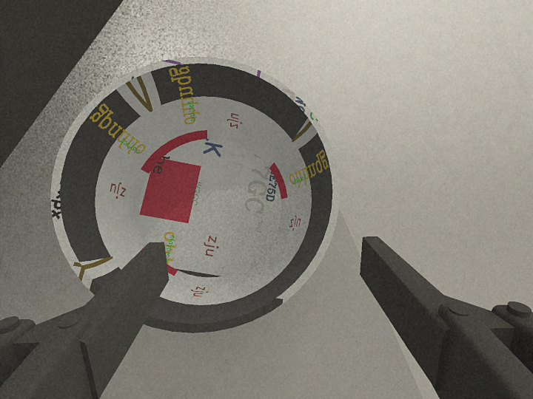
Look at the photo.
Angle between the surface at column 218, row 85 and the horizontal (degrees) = 83
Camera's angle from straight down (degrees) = 13
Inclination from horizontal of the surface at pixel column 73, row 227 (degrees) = 86
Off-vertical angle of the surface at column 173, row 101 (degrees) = 10
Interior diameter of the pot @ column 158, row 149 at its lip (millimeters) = 146
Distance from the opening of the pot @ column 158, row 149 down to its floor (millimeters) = 77
